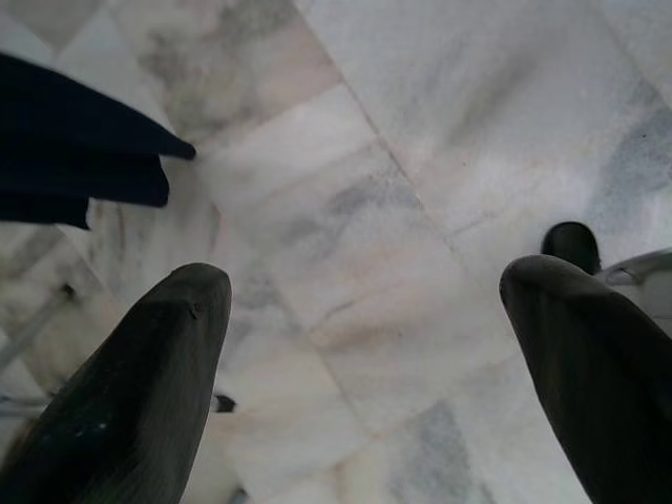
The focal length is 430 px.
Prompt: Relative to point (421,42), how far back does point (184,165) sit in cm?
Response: 14.4 centimetres

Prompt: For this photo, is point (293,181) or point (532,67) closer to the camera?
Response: point (532,67)

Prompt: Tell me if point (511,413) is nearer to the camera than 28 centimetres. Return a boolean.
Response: false

